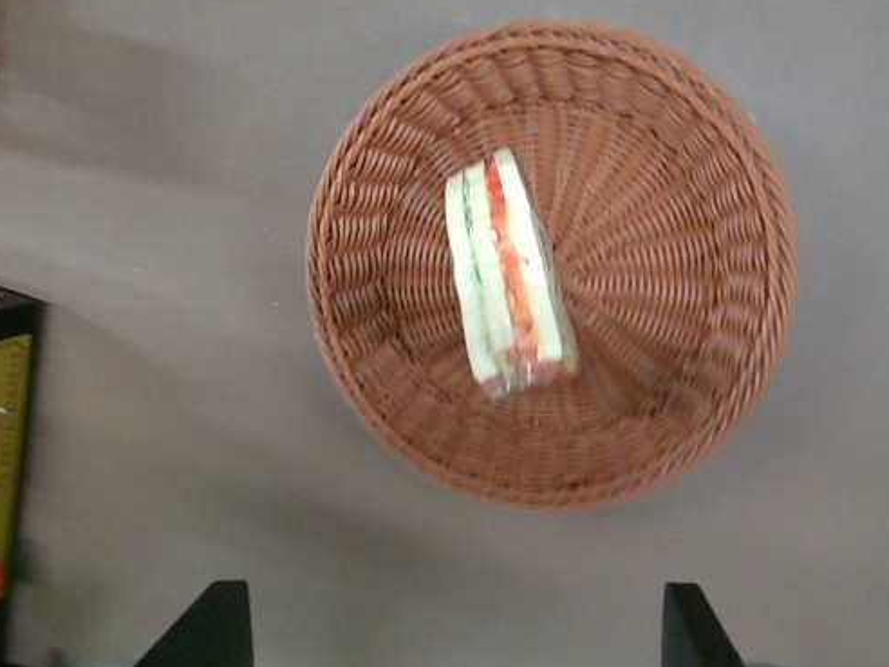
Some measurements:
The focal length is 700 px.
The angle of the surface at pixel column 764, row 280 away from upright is 26°.
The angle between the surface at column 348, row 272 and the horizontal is 60°.
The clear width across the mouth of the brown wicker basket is 27.6 centimetres.
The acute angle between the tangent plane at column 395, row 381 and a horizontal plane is 57°.
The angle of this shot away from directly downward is 17°.
